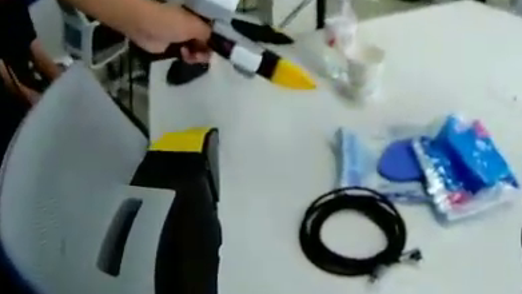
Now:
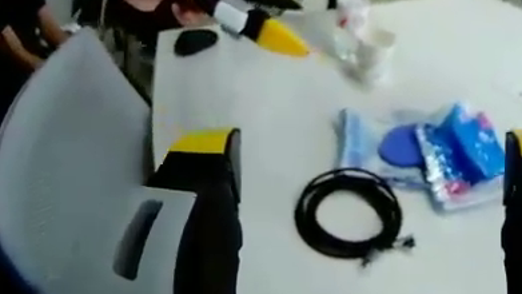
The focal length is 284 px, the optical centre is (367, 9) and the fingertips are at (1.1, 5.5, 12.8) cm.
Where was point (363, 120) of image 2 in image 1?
[359, 139]
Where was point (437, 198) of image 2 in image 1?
[439, 209]
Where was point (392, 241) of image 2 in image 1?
[398, 256]
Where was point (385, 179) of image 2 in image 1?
[385, 195]
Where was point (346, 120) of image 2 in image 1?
[342, 140]
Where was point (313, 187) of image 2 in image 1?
[315, 209]
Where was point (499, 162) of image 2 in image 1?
[502, 167]
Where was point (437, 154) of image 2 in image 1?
[436, 166]
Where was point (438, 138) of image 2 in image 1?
[435, 150]
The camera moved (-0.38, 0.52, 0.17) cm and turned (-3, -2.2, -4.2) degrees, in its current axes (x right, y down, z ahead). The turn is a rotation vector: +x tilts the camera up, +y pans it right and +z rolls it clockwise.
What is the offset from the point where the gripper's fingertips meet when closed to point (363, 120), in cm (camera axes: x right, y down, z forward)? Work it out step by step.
In image 1: (359, 139)
Lens distortion: small
With the camera's turn undone = (359, 139) rotated by (3, 2.2, 4.2) degrees = (361, 121)
Shift in x = 361 - 363 = -2 px, too small to triangulate
Depth ≈ 37.1 cm
Right of the camera ≈ -0.5 cm
Down from the camera ≈ 15.4 cm
From the fingertips = (right, down, depth) - fingertips = (-0.5, 15.4, 37.1) - (1.1, 5.5, 12.8) = (-1.6, 9.9, 24.3) cm
Between the fingers? no
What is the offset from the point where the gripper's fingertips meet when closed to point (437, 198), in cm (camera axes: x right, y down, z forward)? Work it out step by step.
In image 1: (439, 209)
Lens distortion: too large to triangulate
Depth ≈ 25.7 cm
Right of the camera ≈ 7.7 cm
Down from the camera ≈ 21.0 cm
From the fingertips = (right, down, depth) - fingertips = (7.7, 21.0, 25.7) - (1.1, 5.5, 12.8) = (6.6, 15.5, 12.9) cm
Between the fingers? no
